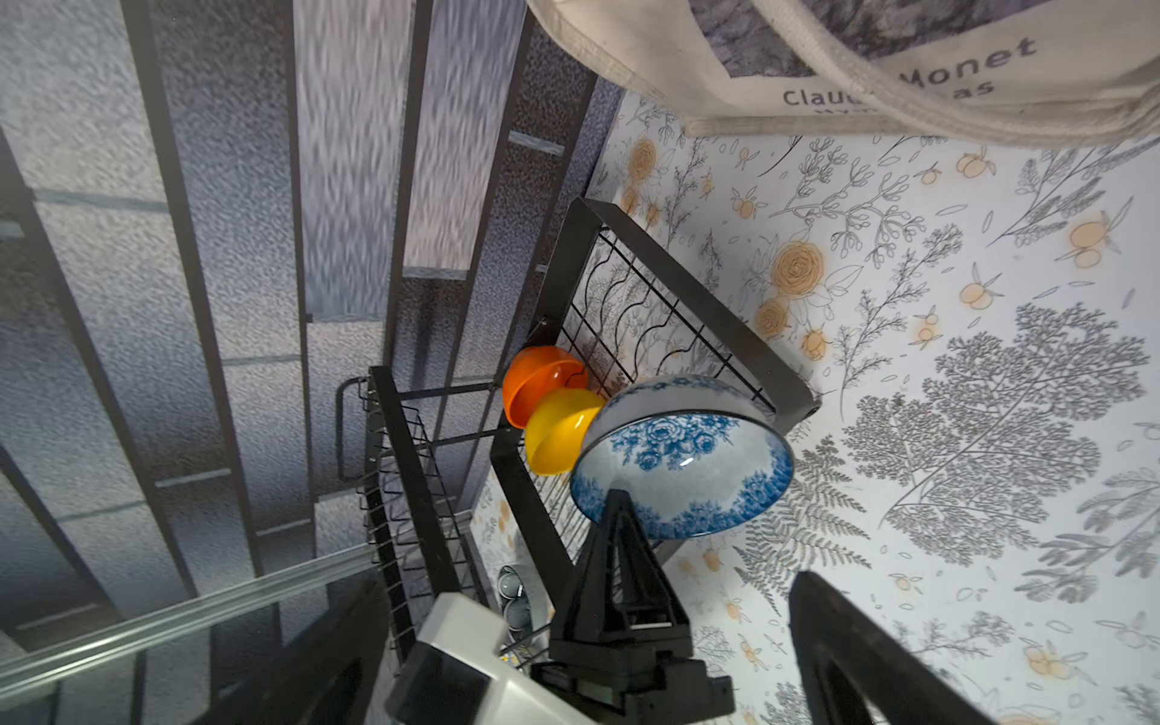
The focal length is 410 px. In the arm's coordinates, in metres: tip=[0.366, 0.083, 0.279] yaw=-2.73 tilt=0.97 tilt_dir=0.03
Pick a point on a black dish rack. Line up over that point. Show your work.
Black dish rack: at (626, 310)
Spot straight below the gripper: (939, 411)
Offset right in the image: about -0.251 m
Offset up in the image: about 0.053 m
Image right, in the arm's axes = (cos(yaw), sin(yaw)) = (cos(-2.73), sin(-2.73)) = (-0.916, -0.400)
Image up, in the arm's axes = (-sin(yaw), cos(yaw)) = (0.400, -0.916)
Move = offset right * image right + offset up * image up = -0.251 * (-0.916, -0.400) + 0.053 * (0.400, -0.916) = (0.251, 0.052) m
Goal = tip + move = (0.366, 0.083) + (0.251, 0.052) = (0.617, 0.135) m
Distance to move = sqrt(0.251^2 + 0.052^2) = 0.256 m
Lined up already (within 0.02 m)? 0.256 >= 0.02, so no
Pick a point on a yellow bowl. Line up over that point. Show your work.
Yellow bowl: at (570, 406)
Spot straight below the gripper: (939, 411)
Offset right in the image: about -0.273 m
Offset up in the image: about -0.039 m
Image right, in the arm's axes = (cos(yaw), sin(yaw)) = (cos(-2.73), sin(-2.73)) = (-0.916, -0.400)
Image up, in the arm's axes = (-sin(yaw), cos(yaw)) = (0.400, -0.916)
Move = offset right * image right + offset up * image up = -0.273 * (-0.916, -0.400) + (-0.039) * (0.400, -0.916) = (0.234, 0.145) m
Goal = tip + move = (0.366, 0.083) + (0.234, 0.145) = (0.600, 0.228) m
Distance to move = sqrt(0.234^2 + 0.145^2) = 0.275 m
Lined up already (within 0.02 m)? 0.275 >= 0.02, so no
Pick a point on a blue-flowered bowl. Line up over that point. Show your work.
Blue-flowered bowl: at (698, 459)
Spot straight below the gripper: (939, 411)
Offset right in the image: about -0.093 m
Offset up in the image: about -0.033 m
Image right, in the arm's axes = (cos(yaw), sin(yaw)) = (cos(-2.73), sin(-2.73)) = (-0.916, -0.400)
Image up, in the arm's axes = (-sin(yaw), cos(yaw)) = (0.400, -0.916)
Move = offset right * image right + offset up * image up = -0.093 * (-0.916, -0.400) + (-0.033) * (0.400, -0.916) = (0.072, 0.067) m
Goal = tip + move = (0.366, 0.083) + (0.072, 0.067) = (0.438, 0.150) m
Distance to move = sqrt(0.072^2 + 0.067^2) = 0.098 m
Lined up already (within 0.02 m)? 0.098 >= 0.02, so no
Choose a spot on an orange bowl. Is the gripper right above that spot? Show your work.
Orange bowl: at (541, 371)
Spot straight below the gripper: (939, 411)
Offset right in the image: about -0.338 m
Offset up in the image: about -0.014 m, ignoring height (the point only appears above the landing spot because of the viewpoint)
Image right, in the arm's axes = (cos(yaw), sin(yaw)) = (cos(-2.73), sin(-2.73)) = (-0.916, -0.400)
Image up, in the arm's axes = (-sin(yaw), cos(yaw)) = (0.400, -0.916)
Move = offset right * image right + offset up * image up = -0.338 * (-0.916, -0.400) + (-0.014) * (0.400, -0.916) = (0.304, 0.148) m
Goal = tip + move = (0.366, 0.083) + (0.304, 0.148) = (0.670, 0.231) m
Distance to move = sqrt(0.304^2 + 0.148^2) = 0.338 m
Lined up (within 0.02 m)? 0.338 >= 0.02, so no
